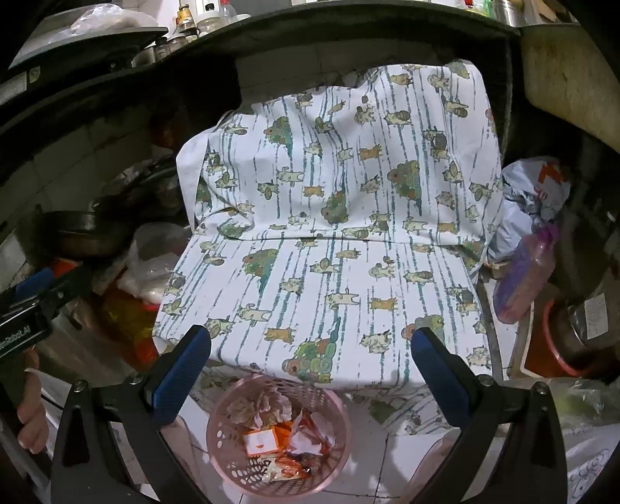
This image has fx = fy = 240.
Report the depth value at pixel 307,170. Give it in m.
Roughly 0.468 meters from the viewpoint.
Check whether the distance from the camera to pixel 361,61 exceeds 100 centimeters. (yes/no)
no
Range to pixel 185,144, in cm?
Roughly 47.5 centimeters from the viewpoint.
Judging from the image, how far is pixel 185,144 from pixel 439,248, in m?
I'd say 0.612 meters.
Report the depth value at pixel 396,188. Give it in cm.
Its depth is about 40.5 centimeters.
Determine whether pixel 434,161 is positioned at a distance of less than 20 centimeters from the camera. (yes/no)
no
